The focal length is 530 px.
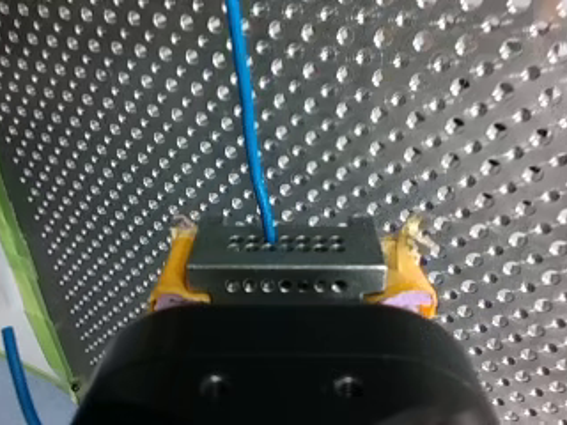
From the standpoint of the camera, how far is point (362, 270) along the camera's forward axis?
0.369 feet

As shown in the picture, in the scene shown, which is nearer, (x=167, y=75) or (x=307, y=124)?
(x=307, y=124)

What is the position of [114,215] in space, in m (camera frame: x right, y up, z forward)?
(-0.140, -0.002, 0.439)

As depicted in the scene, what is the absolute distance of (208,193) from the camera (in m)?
0.37

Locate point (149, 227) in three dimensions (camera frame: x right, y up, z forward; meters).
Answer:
(-0.107, -0.012, 0.424)

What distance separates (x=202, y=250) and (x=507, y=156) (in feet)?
0.64

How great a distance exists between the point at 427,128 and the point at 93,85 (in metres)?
0.24

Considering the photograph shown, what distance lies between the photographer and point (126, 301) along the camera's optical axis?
0.50 m

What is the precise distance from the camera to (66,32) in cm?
36.0

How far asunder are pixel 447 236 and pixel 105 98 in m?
0.25

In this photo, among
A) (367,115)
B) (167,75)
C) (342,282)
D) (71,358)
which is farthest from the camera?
(71,358)

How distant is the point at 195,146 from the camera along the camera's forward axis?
35.6 cm

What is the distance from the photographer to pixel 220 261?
117 mm

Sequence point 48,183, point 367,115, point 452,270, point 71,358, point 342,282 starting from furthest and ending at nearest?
point 71,358 > point 48,183 > point 452,270 > point 367,115 > point 342,282

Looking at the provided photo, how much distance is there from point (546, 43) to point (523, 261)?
0.381ft

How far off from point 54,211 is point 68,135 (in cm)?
9.6

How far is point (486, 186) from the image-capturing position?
27.8cm

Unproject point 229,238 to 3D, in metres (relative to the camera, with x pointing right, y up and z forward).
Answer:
(-0.013, -0.006, 0.126)

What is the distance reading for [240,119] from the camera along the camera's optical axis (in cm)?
32.6

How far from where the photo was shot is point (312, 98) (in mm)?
298

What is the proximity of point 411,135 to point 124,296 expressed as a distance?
32.9 cm

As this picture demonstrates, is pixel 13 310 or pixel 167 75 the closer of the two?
pixel 167 75

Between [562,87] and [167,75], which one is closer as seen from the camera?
[562,87]
